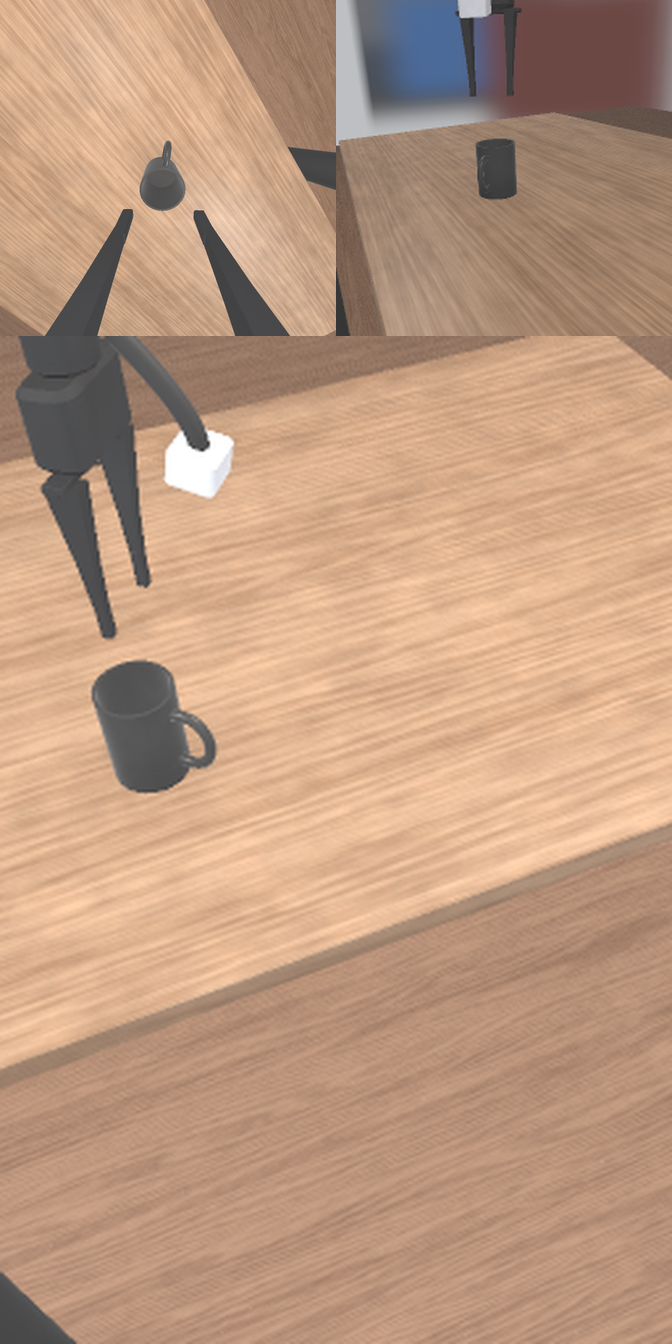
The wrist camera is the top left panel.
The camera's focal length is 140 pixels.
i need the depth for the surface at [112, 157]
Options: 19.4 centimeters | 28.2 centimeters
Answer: 28.2 centimeters
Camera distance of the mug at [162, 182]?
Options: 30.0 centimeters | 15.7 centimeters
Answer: 30.0 centimeters
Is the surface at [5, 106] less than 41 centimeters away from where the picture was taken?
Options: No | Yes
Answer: Yes
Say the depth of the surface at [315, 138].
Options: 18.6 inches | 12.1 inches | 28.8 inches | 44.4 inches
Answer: 44.4 inches
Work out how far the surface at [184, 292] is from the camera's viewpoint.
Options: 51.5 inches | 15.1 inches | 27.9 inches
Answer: 15.1 inches
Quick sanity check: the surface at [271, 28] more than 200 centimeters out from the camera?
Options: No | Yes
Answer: No
